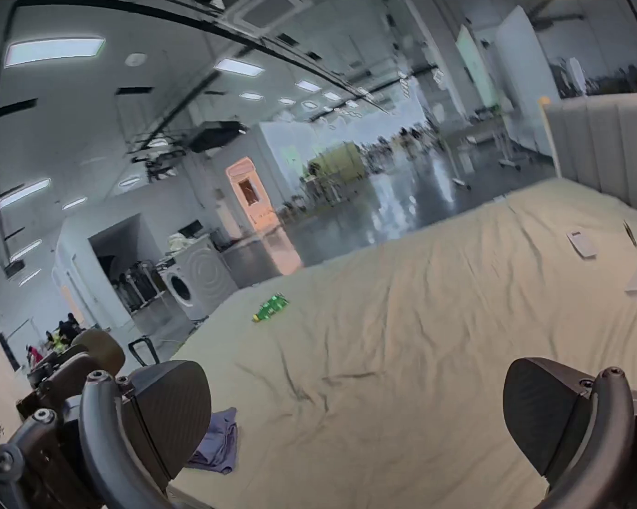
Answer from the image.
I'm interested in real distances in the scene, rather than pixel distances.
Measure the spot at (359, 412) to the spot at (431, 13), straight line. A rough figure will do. 7.0 metres
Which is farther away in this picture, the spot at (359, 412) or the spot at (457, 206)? The spot at (457, 206)
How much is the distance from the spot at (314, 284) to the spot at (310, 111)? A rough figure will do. 7.5 metres
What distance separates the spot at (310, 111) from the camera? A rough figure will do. 7.2 metres
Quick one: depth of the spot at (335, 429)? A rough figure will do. 0.4 metres
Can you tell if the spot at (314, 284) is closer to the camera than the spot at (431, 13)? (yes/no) Yes
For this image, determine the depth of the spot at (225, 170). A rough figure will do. 7.7 metres
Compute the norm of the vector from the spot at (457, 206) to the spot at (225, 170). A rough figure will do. 7.2 metres
